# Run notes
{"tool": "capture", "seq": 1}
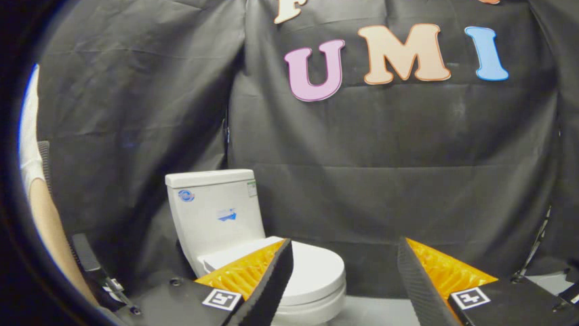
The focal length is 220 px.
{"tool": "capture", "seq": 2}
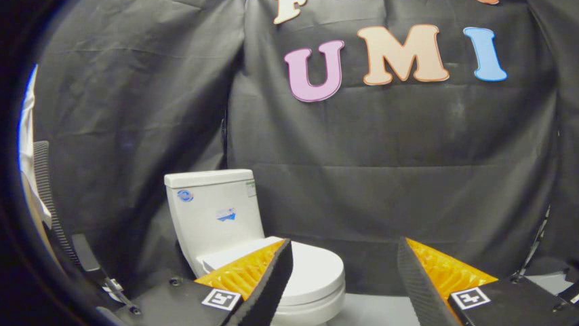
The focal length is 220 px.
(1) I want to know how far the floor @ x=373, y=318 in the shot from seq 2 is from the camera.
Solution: 596 millimetres
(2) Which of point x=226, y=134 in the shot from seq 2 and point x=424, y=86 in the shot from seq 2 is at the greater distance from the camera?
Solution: point x=226, y=134 in the shot from seq 2
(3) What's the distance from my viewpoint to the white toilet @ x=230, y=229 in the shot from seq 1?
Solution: 805 millimetres
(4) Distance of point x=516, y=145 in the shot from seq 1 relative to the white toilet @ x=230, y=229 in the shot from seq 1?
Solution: 1194 millimetres
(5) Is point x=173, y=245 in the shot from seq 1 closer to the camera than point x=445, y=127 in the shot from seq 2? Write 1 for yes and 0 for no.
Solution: 0
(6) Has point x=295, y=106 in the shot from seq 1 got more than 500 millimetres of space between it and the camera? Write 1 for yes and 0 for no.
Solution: 1
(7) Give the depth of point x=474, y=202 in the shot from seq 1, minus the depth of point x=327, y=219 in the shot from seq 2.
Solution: -303 millimetres
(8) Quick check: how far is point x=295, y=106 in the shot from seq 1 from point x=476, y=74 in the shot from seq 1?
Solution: 809 millimetres
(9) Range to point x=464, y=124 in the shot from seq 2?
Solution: 627 millimetres
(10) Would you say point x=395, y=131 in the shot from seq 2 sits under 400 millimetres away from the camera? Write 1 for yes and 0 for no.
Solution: 0
